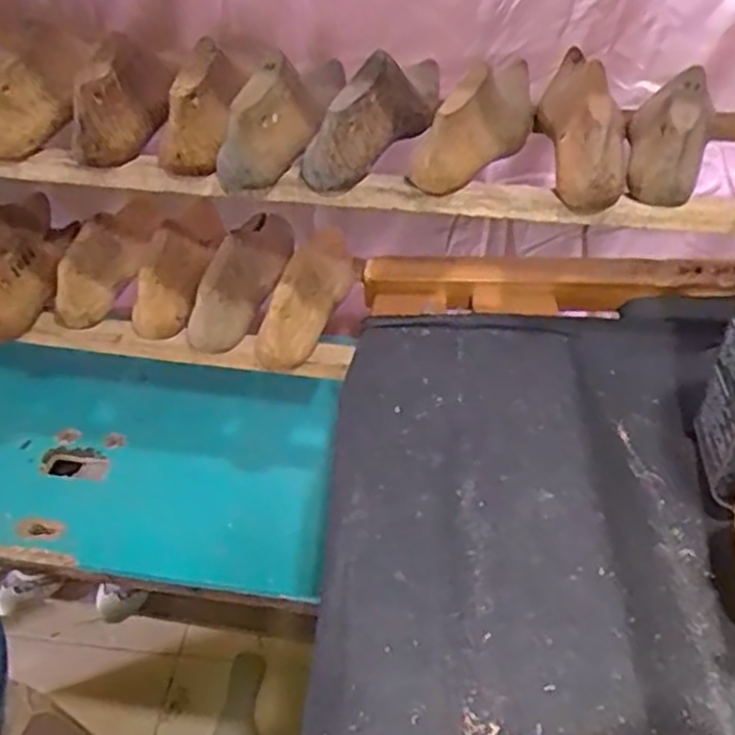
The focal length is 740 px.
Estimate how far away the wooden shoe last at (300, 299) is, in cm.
81.4
